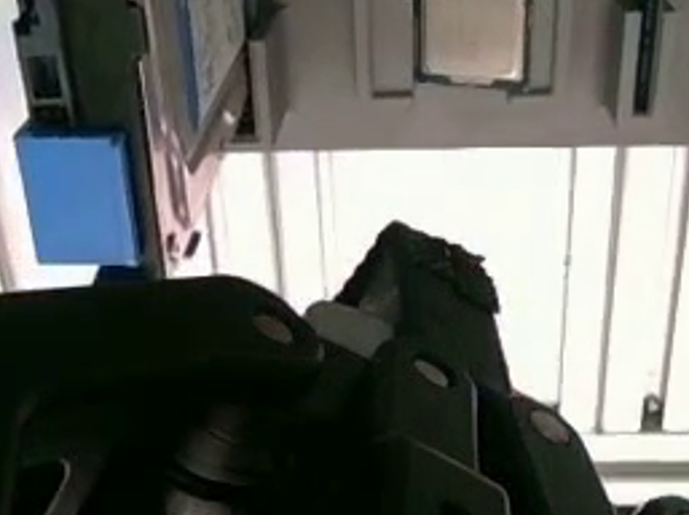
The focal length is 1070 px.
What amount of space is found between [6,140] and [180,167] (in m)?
0.171

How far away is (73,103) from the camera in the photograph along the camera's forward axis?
7.80 inches

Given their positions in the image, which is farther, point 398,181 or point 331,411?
point 398,181

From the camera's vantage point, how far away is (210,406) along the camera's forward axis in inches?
4.13

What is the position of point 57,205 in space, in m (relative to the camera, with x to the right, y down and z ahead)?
(-0.054, -0.010, 0.204)

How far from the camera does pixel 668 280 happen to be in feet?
1.255

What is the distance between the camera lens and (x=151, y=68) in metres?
0.200

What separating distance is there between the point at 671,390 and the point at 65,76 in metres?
0.283

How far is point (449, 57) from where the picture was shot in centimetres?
33.5

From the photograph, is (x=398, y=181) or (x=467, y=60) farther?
(x=398, y=181)

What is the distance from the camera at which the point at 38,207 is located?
0.204 m

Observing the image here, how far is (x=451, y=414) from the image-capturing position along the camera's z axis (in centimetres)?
11.5

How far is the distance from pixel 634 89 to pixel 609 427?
0.148 m

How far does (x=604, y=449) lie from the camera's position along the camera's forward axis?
41.5 cm

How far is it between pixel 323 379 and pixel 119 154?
0.096 metres

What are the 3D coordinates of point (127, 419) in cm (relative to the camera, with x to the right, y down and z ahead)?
(-2.0, 1.5, 9.8)

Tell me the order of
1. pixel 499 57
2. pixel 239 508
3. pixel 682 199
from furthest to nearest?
pixel 682 199 → pixel 499 57 → pixel 239 508

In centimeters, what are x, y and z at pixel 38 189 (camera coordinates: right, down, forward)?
(-5.7, -1.3, 20.3)

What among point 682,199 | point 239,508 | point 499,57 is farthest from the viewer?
point 682,199

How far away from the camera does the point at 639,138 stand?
0.350 meters

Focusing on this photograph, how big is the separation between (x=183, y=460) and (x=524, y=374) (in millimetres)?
309

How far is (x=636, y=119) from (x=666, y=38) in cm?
2.5

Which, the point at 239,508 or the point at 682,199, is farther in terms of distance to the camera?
the point at 682,199
